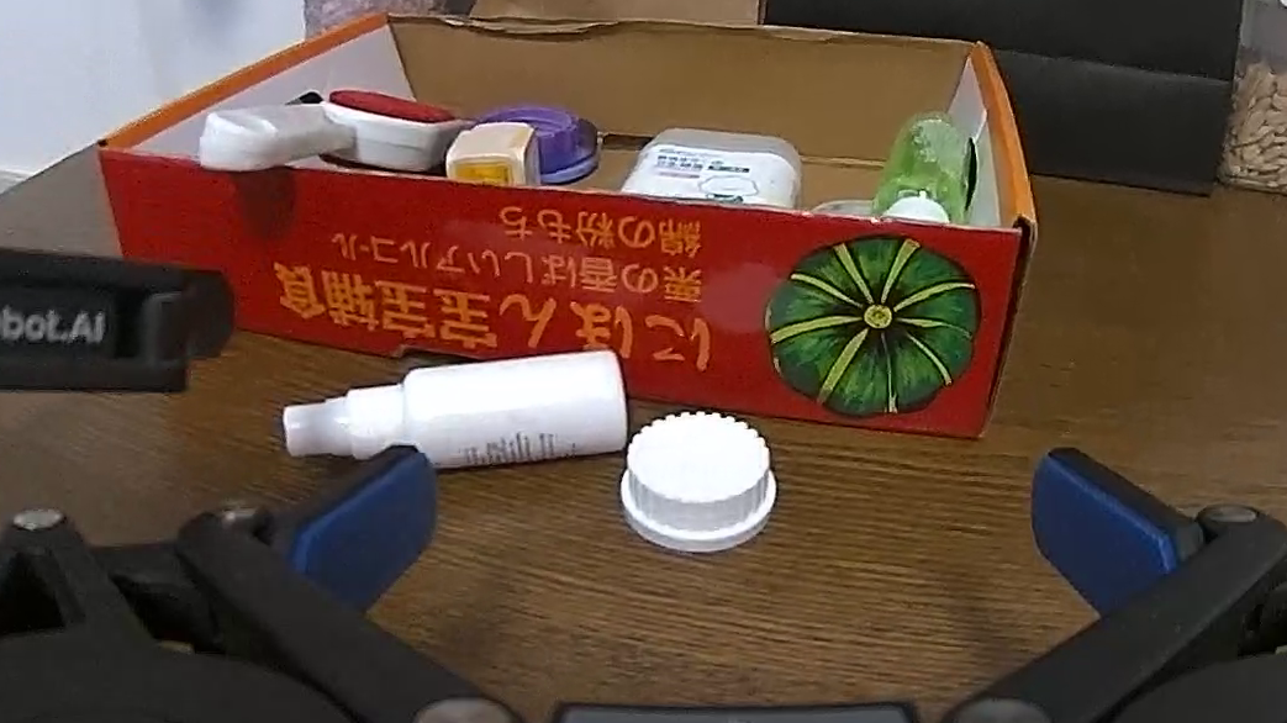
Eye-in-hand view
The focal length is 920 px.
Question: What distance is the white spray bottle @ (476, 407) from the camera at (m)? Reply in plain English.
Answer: The z-distance from the camera to the white spray bottle @ (476, 407) is 0.231 m.

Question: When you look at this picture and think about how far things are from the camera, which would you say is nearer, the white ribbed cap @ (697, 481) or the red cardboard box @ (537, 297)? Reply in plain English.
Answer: Looking at the white ribbed cap @ (697, 481) and the red cardboard box @ (537, 297), what sits nearer the lens is the white ribbed cap.

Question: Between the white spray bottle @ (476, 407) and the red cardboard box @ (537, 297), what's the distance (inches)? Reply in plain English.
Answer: The straight-line distance between the white spray bottle @ (476, 407) and the red cardboard box @ (537, 297) is 1.8 in.

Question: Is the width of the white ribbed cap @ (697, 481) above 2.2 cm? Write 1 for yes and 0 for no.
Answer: 1

